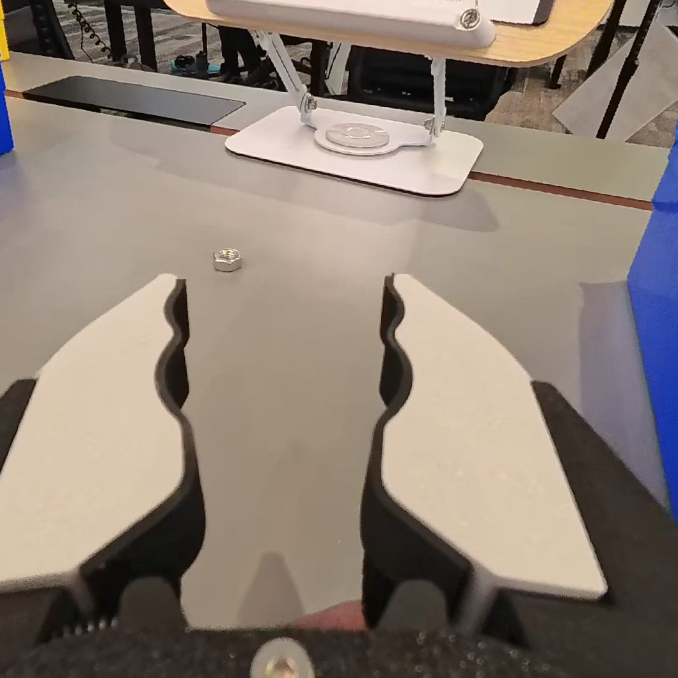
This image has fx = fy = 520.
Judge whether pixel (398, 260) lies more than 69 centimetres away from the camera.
no
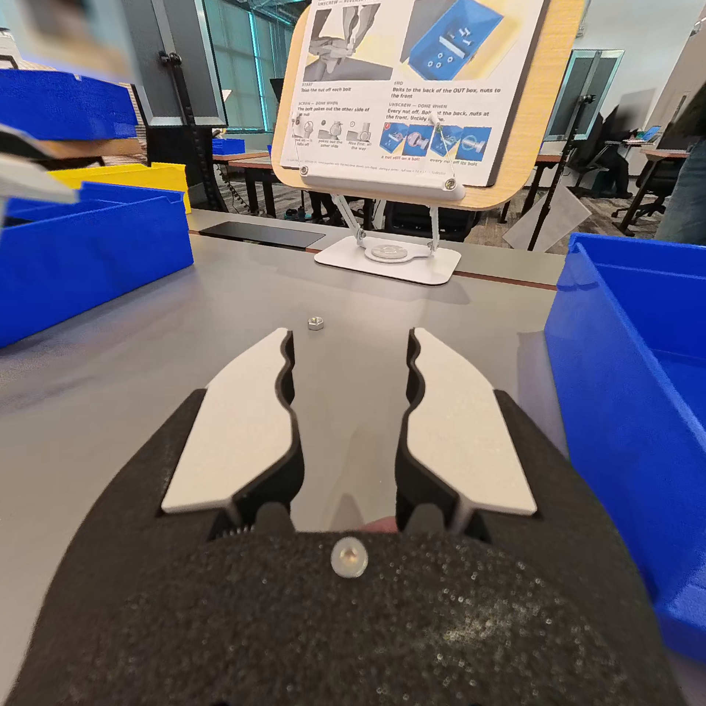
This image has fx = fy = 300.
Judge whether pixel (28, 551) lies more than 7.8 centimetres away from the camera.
yes
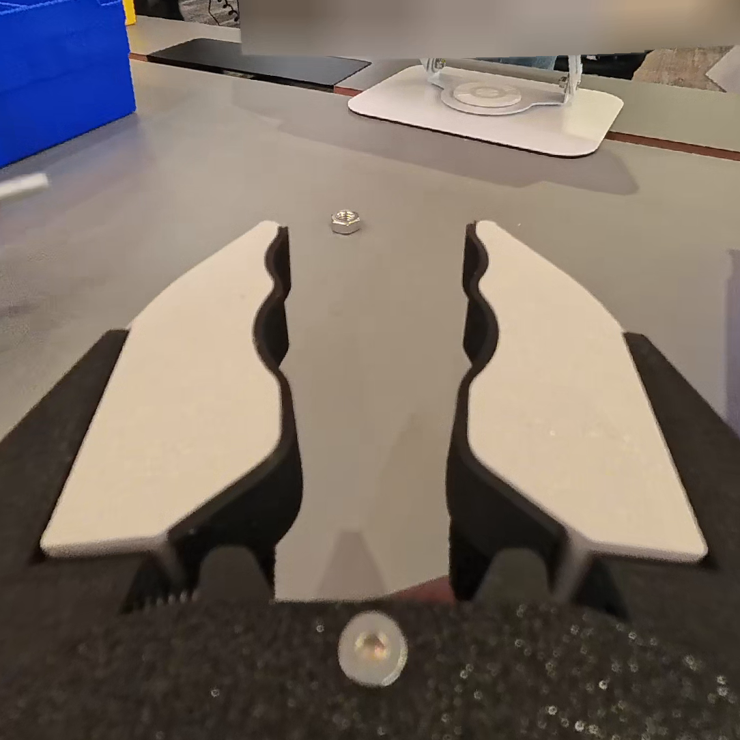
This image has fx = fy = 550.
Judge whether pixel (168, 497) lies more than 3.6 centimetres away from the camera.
yes
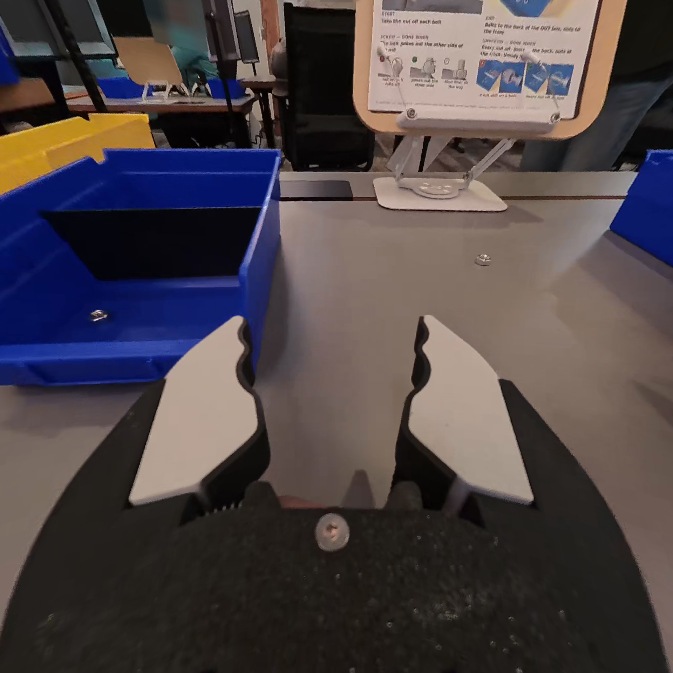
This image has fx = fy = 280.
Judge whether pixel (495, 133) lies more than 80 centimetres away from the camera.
no
